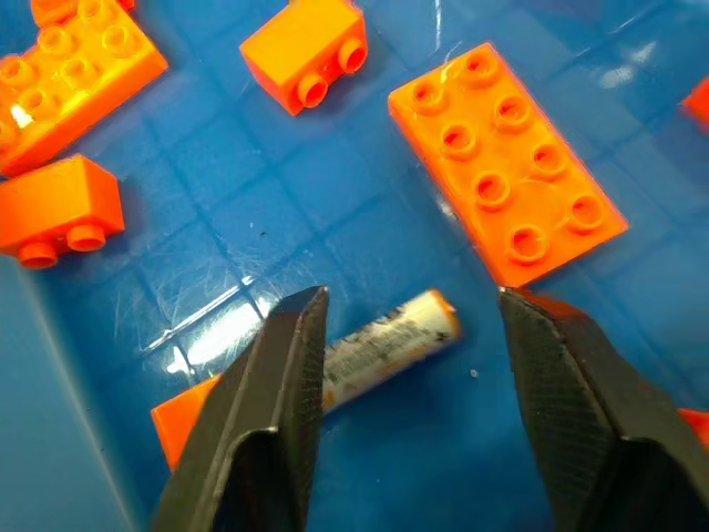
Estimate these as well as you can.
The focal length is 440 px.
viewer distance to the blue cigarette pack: no blue cigarette pack in this image
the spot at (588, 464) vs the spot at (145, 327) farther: the spot at (145, 327)
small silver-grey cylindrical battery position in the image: (388, 346)
